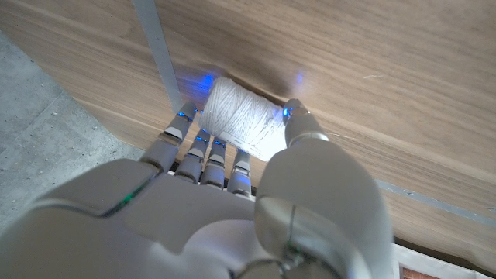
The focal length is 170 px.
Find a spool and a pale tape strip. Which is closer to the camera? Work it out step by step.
Spool: at (235, 122), depth ≈ 14.1 cm
Pale tape strip: at (159, 53), depth ≈ 16.5 cm
Depths: 14.1 < 16.5
Answer: spool
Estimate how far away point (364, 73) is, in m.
0.121
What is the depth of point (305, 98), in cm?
15.6
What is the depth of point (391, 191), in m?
0.246
